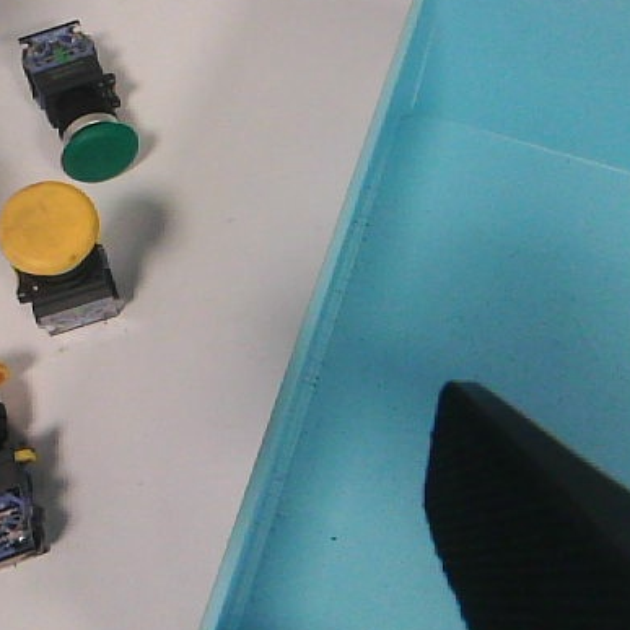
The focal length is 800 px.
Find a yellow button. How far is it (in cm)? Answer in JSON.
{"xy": [48, 230], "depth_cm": 29.9}
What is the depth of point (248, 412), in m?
0.351
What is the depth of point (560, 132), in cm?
38.4
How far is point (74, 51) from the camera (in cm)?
39.9
